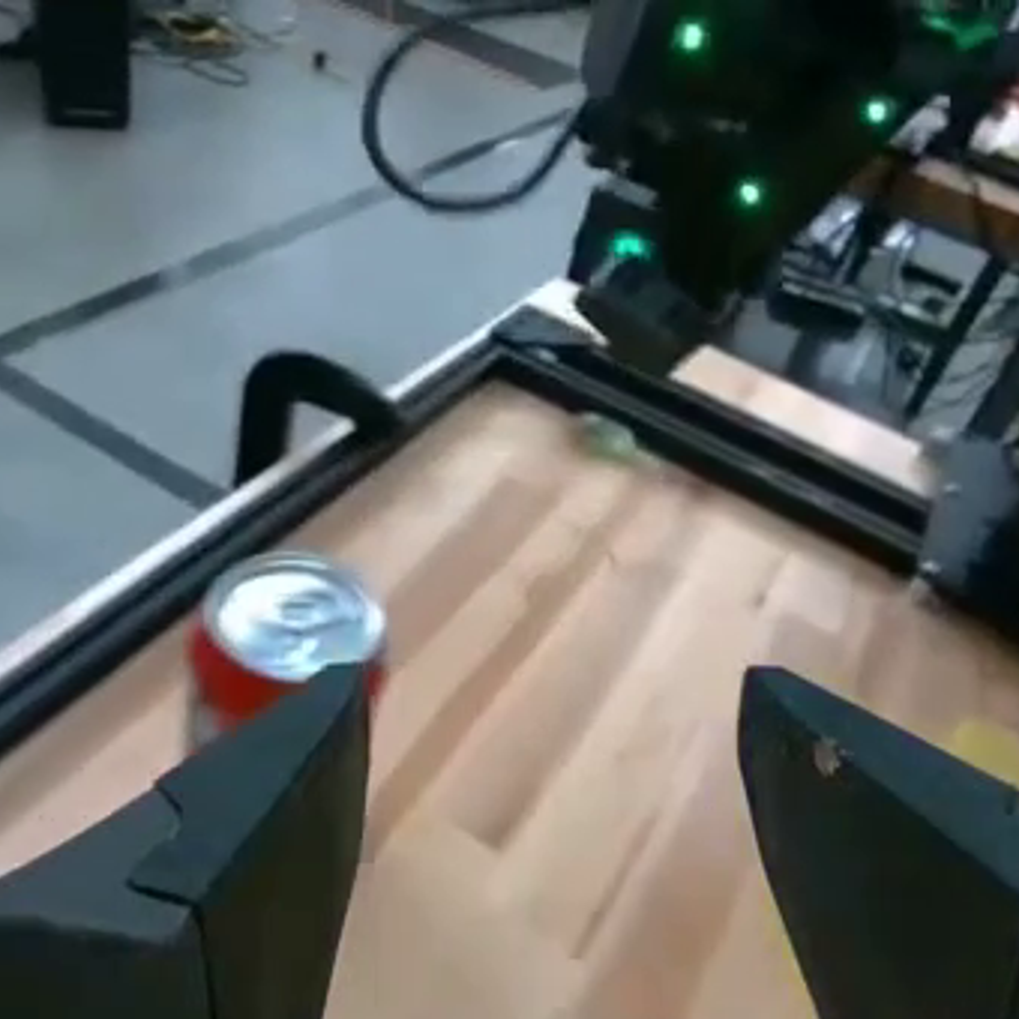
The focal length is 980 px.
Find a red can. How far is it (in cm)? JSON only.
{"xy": [286, 615], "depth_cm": 30.9}
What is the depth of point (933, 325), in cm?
261.6
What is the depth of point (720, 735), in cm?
48.0
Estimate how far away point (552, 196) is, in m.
3.39
